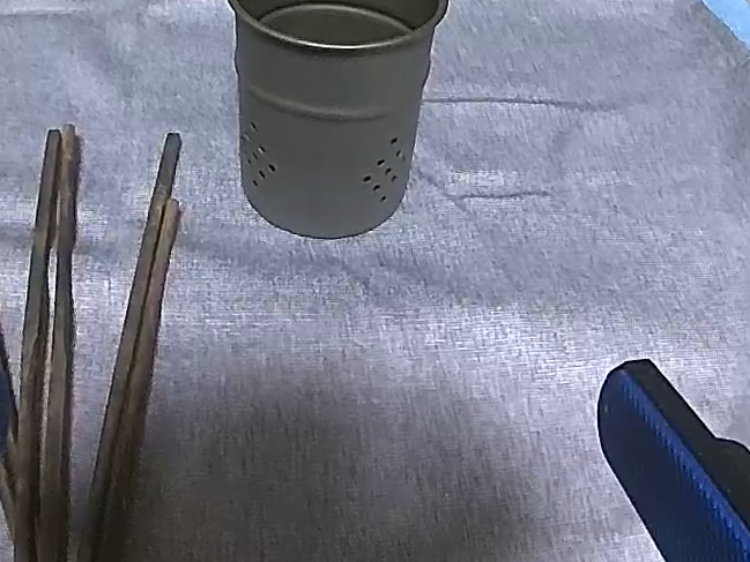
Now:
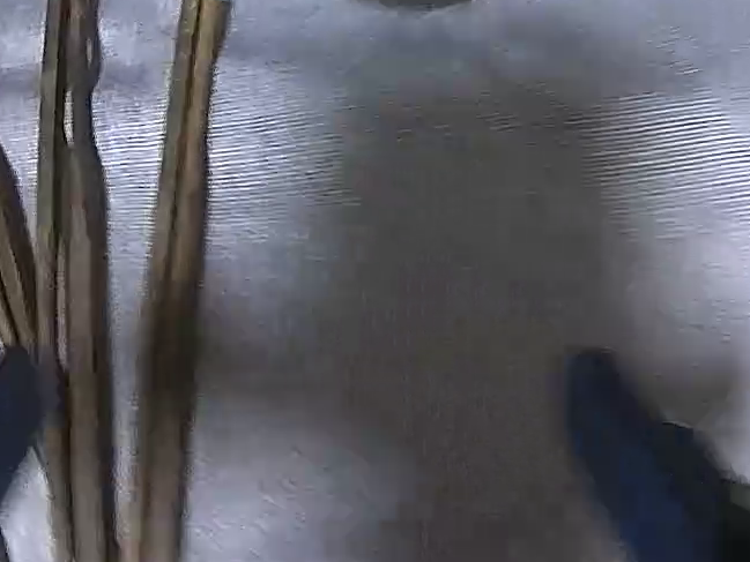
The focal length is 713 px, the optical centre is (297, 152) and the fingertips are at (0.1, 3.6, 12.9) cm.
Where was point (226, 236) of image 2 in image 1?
[168, 371]
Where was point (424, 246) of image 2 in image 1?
[310, 391]
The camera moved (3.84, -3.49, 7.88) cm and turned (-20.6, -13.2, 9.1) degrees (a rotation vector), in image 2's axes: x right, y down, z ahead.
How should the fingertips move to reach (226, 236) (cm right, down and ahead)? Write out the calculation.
Match in image 1: (168, 371)
Lens distortion: small
Without the rotation = (168, 371) rotated by (20.6, 13.2, -9.1) degrees = (351, 111)
Parallax in x = 351 - 226 = 125 px
Pixels from centre = 351 - 297 = 54 px
Depth = (focal length · move right - pixels from centre · move ahead) / parallax = (713 · 3.84 - 54 · 7.88) / 125 = (2737.92 - 425.52) / 125 = 2312.4 / 125 = 18.5 cm
Right of the camera = (x - centre x) · depth / focal length = (226 - 297) · 18.5 / 713 = -1.8 cm
Down from the camera = (y - centre y) · depth / focal length = (236 - 152) · 18.5 / 713 = 2.2 cm
From the fingertips = (right, down, depth) - fingertips = (-1.8, 2.2, 18.5) - (0.1, 3.6, 12.9) = (-1.9, -1.4, 5.6) cm
Between the fingers? no
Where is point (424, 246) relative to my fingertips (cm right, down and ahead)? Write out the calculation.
Match in image 1: (310, 391)
Lens distortion: too large to triangulate
Depth ≈ 17.4 cm
Right of the camera = (x - centre x) · depth / focal length = (424 - 297) · 17.4 / 713 = 3.1 cm
Down from the camera = (y - centre y) · depth / focal length = (246 - 152) · 17.4 / 713 = 2.3 cm
From the fingertips = (right, down, depth) - fingertips = (3.1, 2.3, 17.4) - (0.1, 3.6, 12.9) = (3.0, -1.3, 4.5) cm
Between the fingers? no
